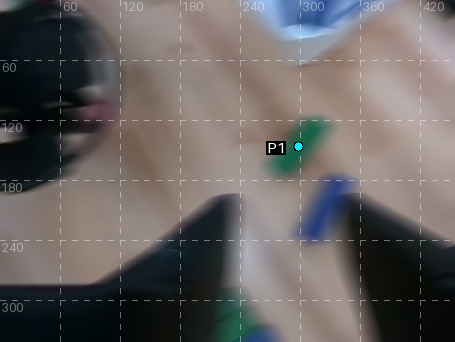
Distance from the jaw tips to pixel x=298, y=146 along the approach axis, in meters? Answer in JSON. {"result_m": 0.266}
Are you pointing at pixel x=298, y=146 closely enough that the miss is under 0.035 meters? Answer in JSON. {"result": false}
